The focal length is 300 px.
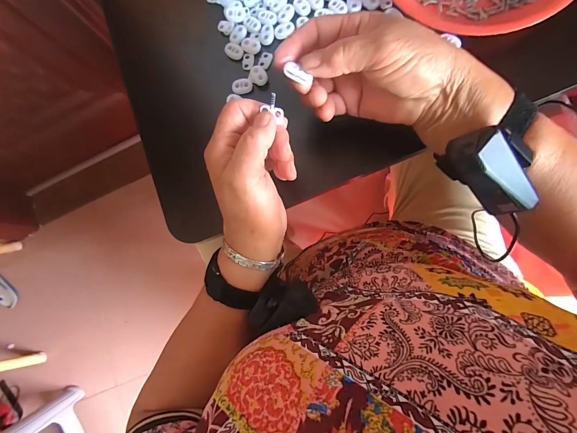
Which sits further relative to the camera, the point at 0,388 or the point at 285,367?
the point at 0,388

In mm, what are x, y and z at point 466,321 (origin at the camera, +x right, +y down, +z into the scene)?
(104, 62, 174)

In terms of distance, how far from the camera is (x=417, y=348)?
17.4cm

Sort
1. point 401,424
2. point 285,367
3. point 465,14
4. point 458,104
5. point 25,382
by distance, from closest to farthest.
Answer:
point 401,424, point 285,367, point 458,104, point 465,14, point 25,382

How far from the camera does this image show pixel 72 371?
1.204 meters

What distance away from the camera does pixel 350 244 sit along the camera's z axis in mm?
360

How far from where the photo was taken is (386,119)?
0.251 meters

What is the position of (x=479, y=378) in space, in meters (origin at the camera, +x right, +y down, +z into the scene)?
(0.096, 0.082, 0.150)

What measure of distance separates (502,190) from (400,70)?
0.106m

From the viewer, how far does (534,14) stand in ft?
0.870

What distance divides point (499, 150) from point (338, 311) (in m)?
0.156

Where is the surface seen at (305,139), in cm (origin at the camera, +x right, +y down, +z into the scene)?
(2.0, -9.1, 35.0)

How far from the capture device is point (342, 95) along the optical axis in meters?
0.259

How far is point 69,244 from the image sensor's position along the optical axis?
1233 millimetres

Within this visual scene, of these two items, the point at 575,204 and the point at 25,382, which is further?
the point at 25,382

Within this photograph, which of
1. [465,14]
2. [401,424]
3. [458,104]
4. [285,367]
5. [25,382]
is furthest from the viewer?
[25,382]

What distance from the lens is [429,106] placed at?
225mm

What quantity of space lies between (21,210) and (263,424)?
154.4 cm

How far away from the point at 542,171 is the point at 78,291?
4.910 ft

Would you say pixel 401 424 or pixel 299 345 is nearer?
pixel 401 424

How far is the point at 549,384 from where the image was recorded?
0.134 meters

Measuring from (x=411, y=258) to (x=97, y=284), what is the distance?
1.309m

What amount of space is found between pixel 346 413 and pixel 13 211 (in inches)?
62.00
